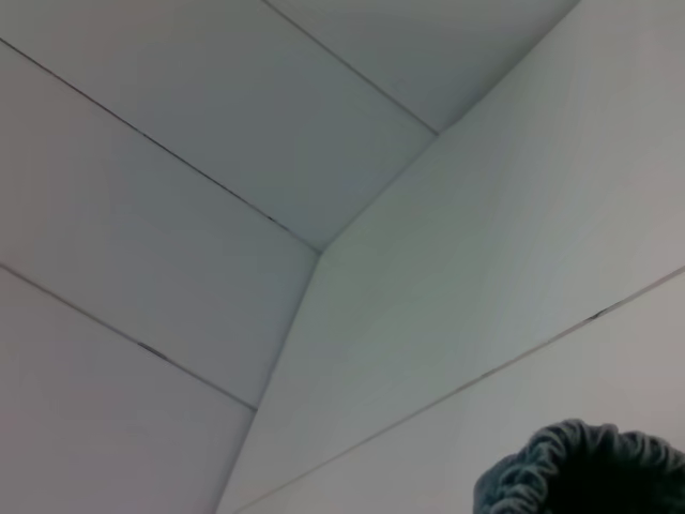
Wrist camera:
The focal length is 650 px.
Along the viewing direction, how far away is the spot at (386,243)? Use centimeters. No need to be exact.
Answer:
Looks like 101 centimeters.
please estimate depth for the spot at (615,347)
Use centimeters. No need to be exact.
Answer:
Around 42 centimeters.
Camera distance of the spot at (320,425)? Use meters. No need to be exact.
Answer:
The depth is 0.80 meters.
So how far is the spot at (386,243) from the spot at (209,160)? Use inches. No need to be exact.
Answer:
roughly 16 inches
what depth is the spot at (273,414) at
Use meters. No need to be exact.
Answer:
1.01 meters.
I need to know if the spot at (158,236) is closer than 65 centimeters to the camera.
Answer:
no
